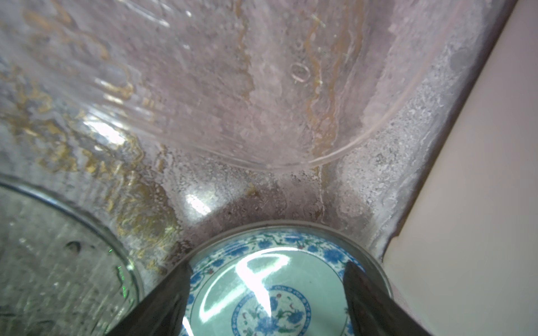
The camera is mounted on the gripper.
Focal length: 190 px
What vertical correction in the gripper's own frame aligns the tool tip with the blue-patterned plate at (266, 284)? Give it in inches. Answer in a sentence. The gripper's vertical error to the blue-patterned plate at (266, 284), expressed in its own frame, is 1.1 in down.
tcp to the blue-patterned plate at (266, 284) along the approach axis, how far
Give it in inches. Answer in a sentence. Along the gripper's pointing direction, the blue-patterned plate at (266, 284) lies ahead of the fingertips by 0.6 in.
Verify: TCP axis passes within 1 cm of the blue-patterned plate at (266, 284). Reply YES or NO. NO
